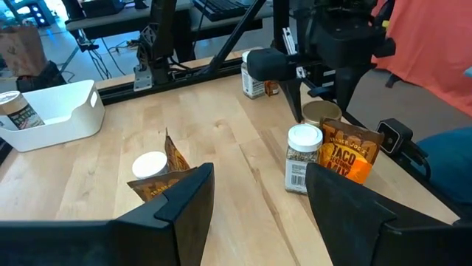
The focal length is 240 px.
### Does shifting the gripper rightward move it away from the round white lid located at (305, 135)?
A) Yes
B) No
B

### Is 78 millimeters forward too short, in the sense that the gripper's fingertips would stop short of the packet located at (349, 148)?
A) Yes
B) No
A

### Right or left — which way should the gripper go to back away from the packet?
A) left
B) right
A

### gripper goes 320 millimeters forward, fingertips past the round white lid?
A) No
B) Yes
B

